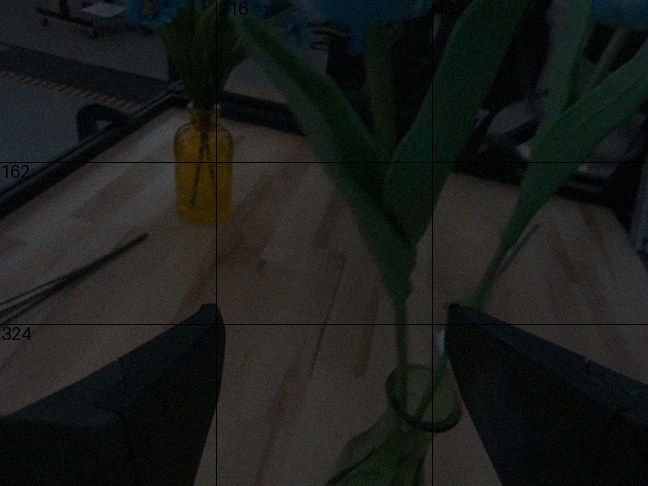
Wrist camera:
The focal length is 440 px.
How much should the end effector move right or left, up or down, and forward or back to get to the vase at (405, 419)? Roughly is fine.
right: 4 centimeters, down: 9 centimeters, forward: 6 centimeters
